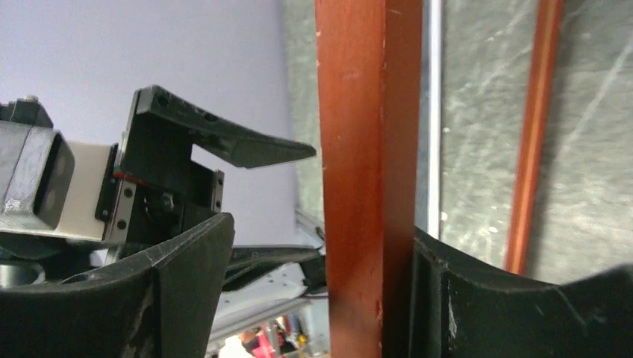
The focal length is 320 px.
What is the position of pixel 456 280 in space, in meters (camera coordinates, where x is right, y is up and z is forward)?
(0.030, -0.023, 0.071)

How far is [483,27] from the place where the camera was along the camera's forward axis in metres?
0.369

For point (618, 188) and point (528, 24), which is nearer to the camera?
point (618, 188)

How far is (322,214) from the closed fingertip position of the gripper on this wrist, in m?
0.682

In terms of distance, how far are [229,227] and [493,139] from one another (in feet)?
1.152

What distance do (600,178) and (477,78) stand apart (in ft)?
0.544

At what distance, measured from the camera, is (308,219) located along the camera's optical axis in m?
0.896

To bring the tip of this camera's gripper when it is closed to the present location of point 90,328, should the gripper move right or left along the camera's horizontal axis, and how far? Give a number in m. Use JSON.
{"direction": "left", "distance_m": 0.036}

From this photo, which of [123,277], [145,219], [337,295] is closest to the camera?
[123,277]

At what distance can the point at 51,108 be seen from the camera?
643mm

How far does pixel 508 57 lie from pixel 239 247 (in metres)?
0.343

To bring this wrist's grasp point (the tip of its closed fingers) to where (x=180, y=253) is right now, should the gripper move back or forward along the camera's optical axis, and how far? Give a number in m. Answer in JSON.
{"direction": "back", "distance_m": 0.057}

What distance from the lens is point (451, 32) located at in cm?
40.5

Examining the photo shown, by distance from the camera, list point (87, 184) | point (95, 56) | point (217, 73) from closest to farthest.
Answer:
point (87, 184) → point (95, 56) → point (217, 73)

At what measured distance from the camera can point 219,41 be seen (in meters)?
0.772

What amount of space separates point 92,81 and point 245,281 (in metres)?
0.660

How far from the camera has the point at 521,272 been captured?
0.381 meters

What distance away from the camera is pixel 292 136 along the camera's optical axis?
899 millimetres

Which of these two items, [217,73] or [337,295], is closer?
[337,295]

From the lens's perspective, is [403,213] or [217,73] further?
[217,73]

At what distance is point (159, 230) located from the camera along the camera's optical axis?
22.0 centimetres

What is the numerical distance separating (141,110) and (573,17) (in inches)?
14.61

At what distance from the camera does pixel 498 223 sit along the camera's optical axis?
1.305ft

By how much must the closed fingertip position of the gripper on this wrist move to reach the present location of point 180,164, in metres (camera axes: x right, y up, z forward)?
(-0.096, 0.028, 0.081)

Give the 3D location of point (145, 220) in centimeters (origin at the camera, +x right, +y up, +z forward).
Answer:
(-11.7, -2.8, 21.2)

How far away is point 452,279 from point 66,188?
204mm

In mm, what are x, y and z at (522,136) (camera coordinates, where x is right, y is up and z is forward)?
(219, 45, 353)
